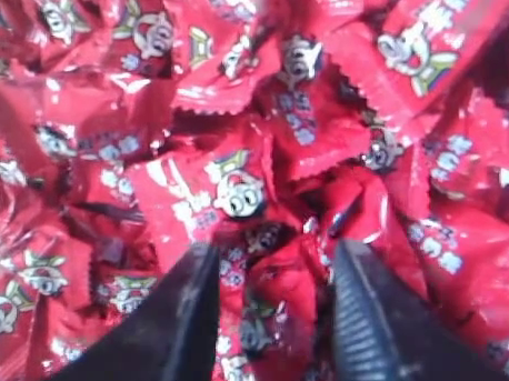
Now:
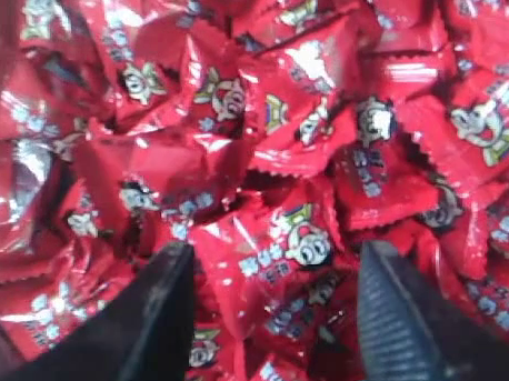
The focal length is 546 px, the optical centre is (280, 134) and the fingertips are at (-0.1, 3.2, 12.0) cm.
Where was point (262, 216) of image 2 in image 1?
[194, 163]
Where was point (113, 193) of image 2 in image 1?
[29, 138]
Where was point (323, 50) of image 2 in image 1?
out of view
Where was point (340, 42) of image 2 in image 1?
out of view
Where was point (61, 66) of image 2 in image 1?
out of view
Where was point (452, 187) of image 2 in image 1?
[386, 122]
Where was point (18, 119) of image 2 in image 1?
out of view
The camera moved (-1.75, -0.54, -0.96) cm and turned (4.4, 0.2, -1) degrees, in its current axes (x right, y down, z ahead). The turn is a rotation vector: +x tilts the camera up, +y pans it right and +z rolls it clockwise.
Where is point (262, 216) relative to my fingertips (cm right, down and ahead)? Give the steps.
Match in image 1: (194, 163)
Lens distortion: small
Corrected for the turn = (194, 163) rotated by (-4.4, -0.2, 1) degrees = (191, 204)
Disparity in x = 191 − 262 = -71 px
Pixels from centre = 191 − 280 = -89 px
Depth = (focal length × move right − pixels from centre × move ahead) / disparity = (546 × (-1.75) − (-89) × (-0.96)) / (-71) = (-955.5 − 85.44) / (-71) = -1040.94 / (-71) = 14.7 cm
Right of the camera = (x − centre x) × depth / focal length = (262 − 280) × 14.7 / 546 = -0.5 cm
Down from the camera = (y − centre y) × depth / focal length = (216 − 134) × 14.7 / 546 = 2.2 cm
Offset = (right, down, depth) − fingertips = (-0.5, 2.2, 14.7) − (-0.1, 3.2, 12.0) = (-0.4, -1.0, 2.7) cm
If I closed now, would that point be between the fingertips? no
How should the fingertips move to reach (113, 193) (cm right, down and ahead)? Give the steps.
Match in image 1: (29, 138)
Lens distortion: small
Corrected for the turn = (29, 138) rotated by (-4.4, -0.2, 1) degrees = (25, 176)
Disparity in x = 25 − 113 = -88 px
Pixels from centre = 25 − 280 = -255 px
Depth = (focal length × move right − pixels from centre × move ahead) / disparity = (546 × (-1.75) − (-255) × (-0.96)) / (-88) = (-955.5 − 244.8) / (-88) = -1200.3 / (-88) = 13.6 cm
Right of the camera = (x − centre x) × depth / focal length = (113 − 280) × 13.6 / 546 = -4.2 cm
Down from the camera = (y − centre y) × depth / focal length = (193 − 134) × 13.6 / 546 = 1.5 cm
Offset = (right, down, depth) − fingertips = (-4.2, 1.5, 13.6) − (-0.1, 3.2, 12.0) = (-4.1, -1.7, 1.6) cm
If I closed now, would that point be between the fingertips? no
